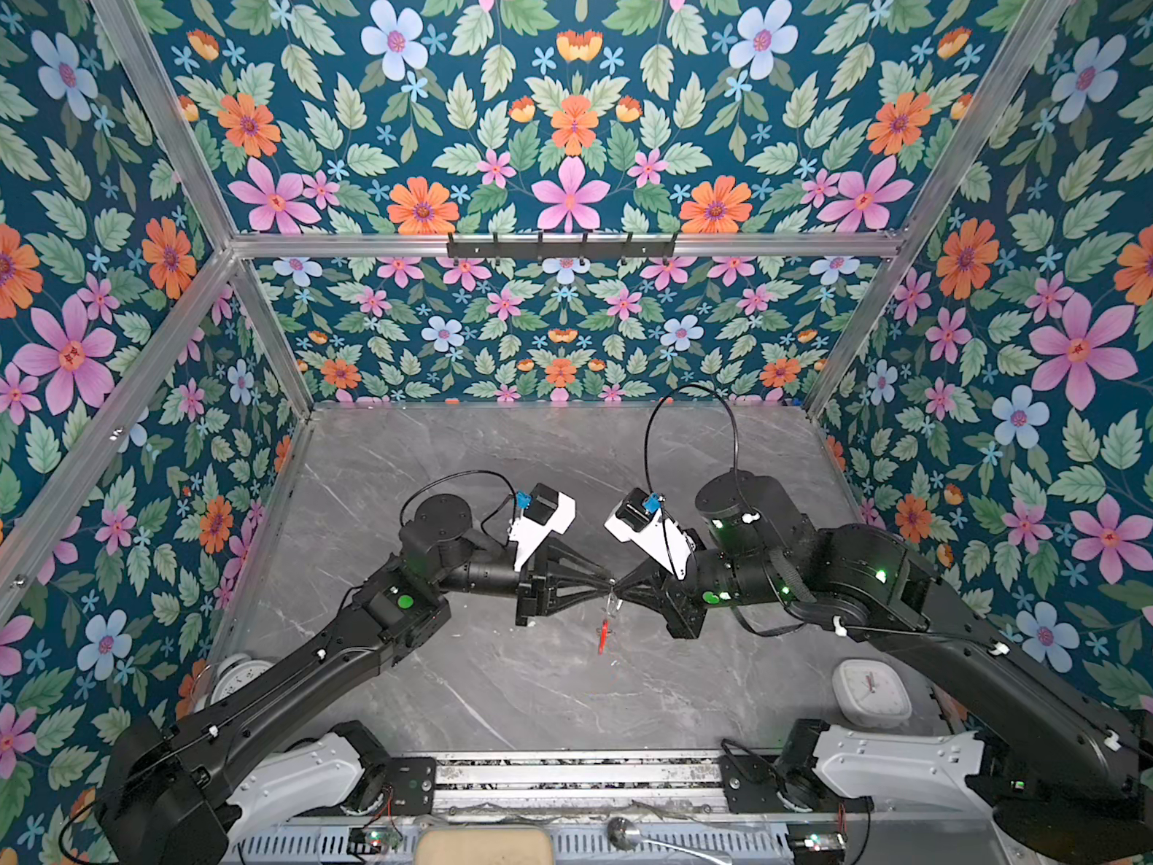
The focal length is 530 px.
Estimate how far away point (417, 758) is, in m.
0.78
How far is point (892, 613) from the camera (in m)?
0.39
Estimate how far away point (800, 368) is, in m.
1.20
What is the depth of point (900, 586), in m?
0.41
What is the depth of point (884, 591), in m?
0.40
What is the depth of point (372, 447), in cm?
116.3
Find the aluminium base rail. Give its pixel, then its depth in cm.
(694, 784), 76.7 cm
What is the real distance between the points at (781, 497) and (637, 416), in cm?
78.7
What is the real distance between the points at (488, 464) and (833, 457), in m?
0.77
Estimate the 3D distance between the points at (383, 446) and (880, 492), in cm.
102.0
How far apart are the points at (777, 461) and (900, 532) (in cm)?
25.4
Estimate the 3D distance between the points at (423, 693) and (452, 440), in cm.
51.9
